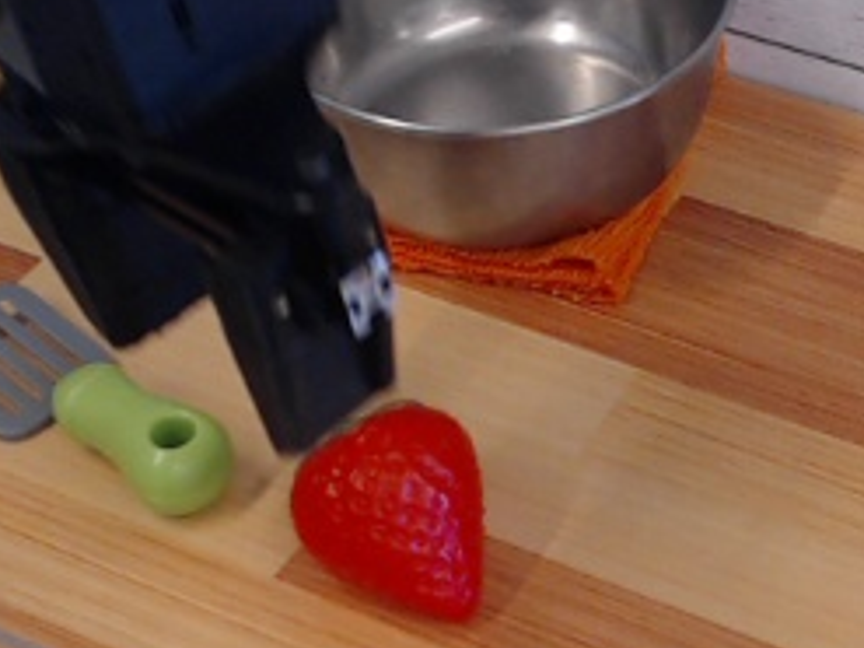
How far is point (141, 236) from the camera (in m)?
0.41
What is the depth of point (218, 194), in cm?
36.6
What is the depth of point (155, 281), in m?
0.41
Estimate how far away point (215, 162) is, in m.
0.34
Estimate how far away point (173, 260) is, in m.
0.42
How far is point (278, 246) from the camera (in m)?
0.35
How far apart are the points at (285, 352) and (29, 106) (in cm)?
7.6
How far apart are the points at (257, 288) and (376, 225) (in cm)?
2.5
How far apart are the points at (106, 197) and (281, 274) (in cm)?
6.9
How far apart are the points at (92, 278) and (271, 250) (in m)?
0.07
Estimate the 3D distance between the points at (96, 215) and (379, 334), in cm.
6.2
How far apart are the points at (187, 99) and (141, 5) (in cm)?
1.9
